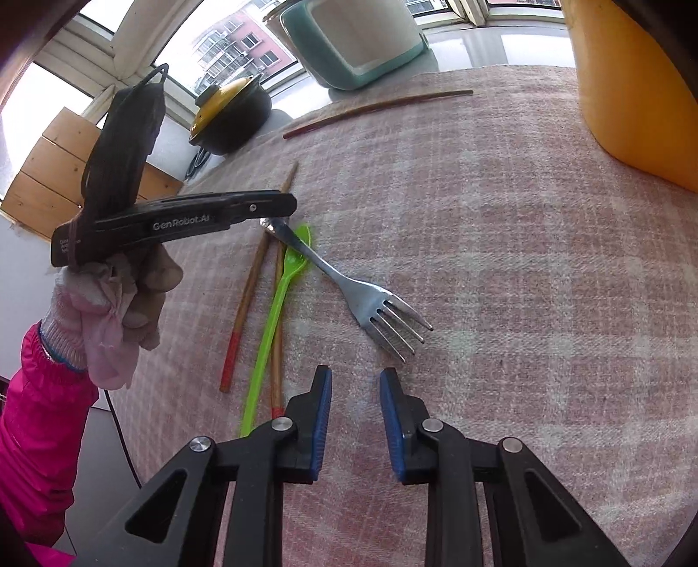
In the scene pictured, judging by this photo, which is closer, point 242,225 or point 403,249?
point 403,249

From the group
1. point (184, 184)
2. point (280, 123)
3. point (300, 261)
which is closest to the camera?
point (300, 261)

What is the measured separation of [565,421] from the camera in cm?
7.7

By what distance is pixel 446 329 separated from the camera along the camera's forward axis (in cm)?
12.0

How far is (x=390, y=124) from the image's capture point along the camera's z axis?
189 millimetres

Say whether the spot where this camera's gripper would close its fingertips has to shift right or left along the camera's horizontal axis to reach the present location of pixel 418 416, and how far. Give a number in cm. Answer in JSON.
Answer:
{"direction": "right", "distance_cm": 2.2}

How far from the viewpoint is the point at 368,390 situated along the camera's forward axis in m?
0.130

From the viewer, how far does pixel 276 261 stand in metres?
0.198

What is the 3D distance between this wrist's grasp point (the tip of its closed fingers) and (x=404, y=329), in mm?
35

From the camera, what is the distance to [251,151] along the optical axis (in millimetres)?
324

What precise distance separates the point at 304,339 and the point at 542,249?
0.143 metres

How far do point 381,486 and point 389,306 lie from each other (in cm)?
9.3

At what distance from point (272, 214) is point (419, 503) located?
20.1 centimetres

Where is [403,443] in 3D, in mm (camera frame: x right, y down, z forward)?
(16, 42, 72)

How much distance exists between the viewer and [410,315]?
132 mm

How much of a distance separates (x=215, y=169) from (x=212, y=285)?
0.280m

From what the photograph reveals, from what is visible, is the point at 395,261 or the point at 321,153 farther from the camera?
the point at 321,153

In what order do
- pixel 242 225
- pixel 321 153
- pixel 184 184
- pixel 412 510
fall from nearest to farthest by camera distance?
pixel 412 510, pixel 321 153, pixel 242 225, pixel 184 184

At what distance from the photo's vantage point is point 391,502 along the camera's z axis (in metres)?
0.103

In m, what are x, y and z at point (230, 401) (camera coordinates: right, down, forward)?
(-0.091, 0.075, 0.180)

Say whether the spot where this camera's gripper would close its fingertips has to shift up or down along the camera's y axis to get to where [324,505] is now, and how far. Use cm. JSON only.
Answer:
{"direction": "down", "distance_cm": 7.6}

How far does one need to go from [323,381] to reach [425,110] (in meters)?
0.218

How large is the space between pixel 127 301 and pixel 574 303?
0.824ft

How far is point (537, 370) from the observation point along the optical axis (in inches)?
3.63

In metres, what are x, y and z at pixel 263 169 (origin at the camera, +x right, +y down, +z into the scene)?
(-0.103, -0.158, 0.275)

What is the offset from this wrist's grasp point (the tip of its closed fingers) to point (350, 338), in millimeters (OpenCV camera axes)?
(-1, -18, 16)

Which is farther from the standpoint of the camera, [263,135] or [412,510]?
[263,135]
